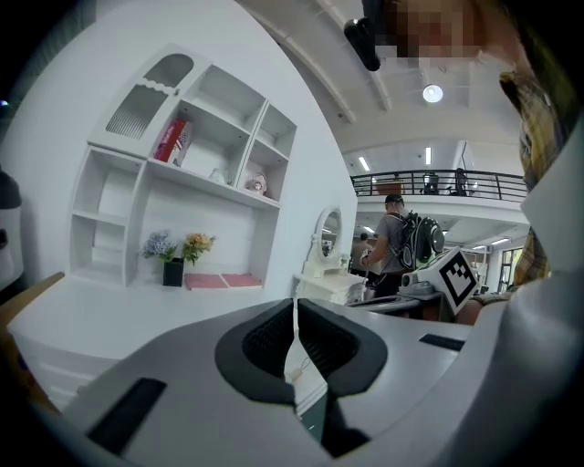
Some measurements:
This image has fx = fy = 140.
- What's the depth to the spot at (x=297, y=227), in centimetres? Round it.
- 127 centimetres
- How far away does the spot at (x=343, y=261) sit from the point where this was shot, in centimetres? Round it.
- 189 centimetres
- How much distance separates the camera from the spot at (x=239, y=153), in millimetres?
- 642 millimetres
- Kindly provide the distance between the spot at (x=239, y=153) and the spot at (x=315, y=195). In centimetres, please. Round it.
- 94 centimetres
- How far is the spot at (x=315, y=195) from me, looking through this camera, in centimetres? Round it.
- 142 centimetres
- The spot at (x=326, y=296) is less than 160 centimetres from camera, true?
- Yes
